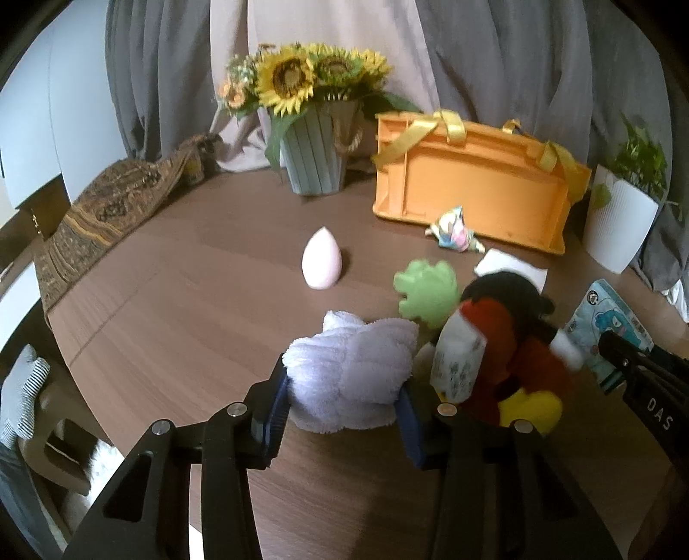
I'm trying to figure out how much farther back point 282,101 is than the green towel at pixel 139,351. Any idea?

I can't spot any green towel.

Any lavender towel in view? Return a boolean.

True

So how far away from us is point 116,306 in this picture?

23.7 cm.

